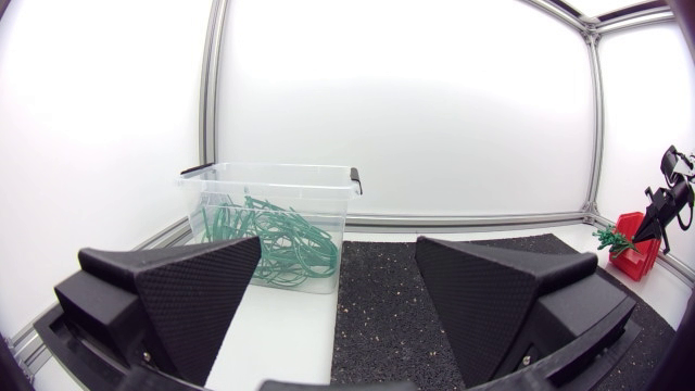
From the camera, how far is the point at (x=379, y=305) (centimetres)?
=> The depth is 30.8 cm.
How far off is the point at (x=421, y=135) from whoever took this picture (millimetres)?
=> Close to 601 mm.
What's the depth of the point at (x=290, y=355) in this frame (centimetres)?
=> About 22.4 cm.
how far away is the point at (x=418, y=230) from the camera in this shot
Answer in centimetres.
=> Maybe 59.6 cm.
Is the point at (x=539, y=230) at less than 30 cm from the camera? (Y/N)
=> N
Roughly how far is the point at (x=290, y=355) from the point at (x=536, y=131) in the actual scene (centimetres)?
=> Somewhere around 83.6 cm.
